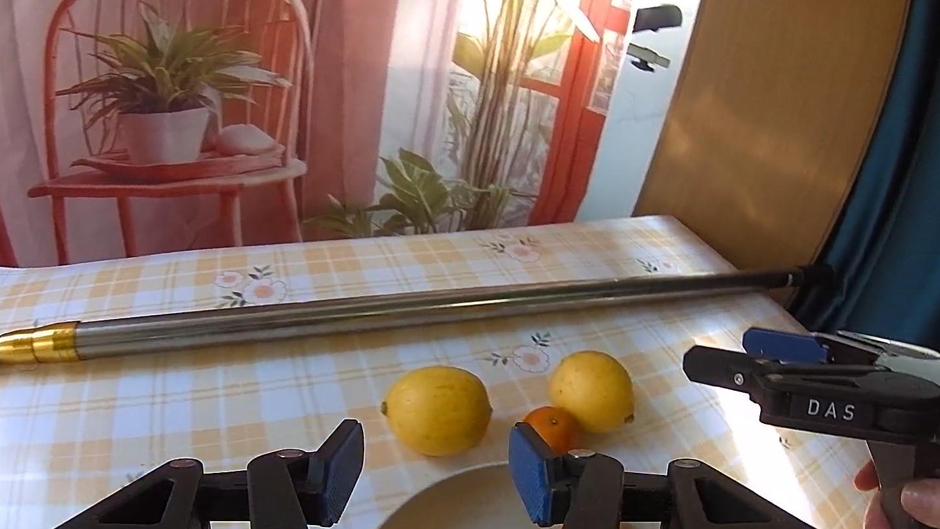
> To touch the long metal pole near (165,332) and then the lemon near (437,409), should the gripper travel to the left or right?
Right.
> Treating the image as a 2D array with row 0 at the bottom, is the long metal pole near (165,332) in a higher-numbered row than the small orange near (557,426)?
Yes.
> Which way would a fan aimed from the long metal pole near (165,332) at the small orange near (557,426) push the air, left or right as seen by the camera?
Right.
